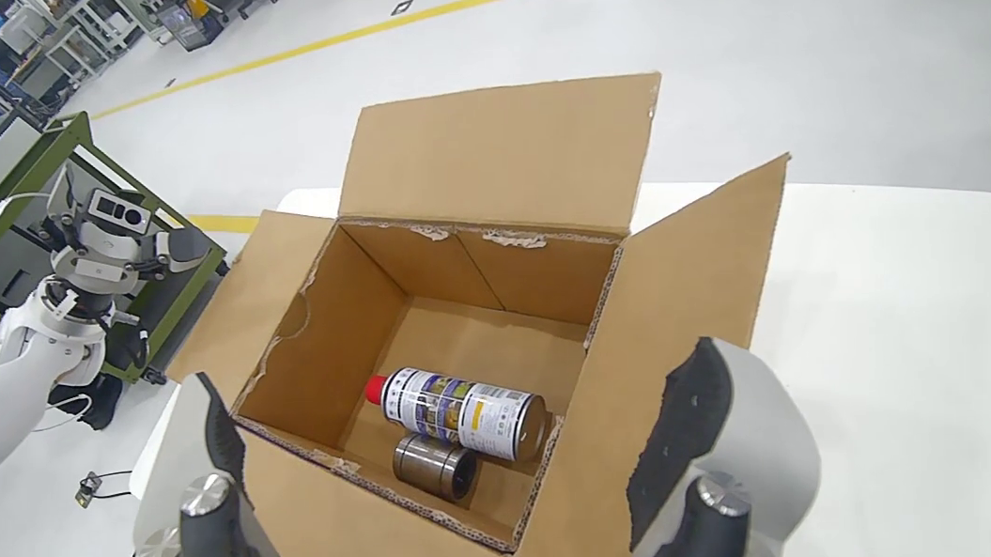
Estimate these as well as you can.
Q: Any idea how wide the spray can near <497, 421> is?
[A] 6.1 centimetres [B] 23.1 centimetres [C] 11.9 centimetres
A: A
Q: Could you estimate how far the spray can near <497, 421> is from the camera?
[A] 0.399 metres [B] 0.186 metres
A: A
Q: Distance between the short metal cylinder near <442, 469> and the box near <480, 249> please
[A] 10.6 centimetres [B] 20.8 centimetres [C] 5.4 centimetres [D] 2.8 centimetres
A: B
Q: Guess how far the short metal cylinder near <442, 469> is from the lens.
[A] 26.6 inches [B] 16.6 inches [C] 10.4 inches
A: B
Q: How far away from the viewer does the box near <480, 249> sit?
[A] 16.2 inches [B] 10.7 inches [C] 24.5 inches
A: A
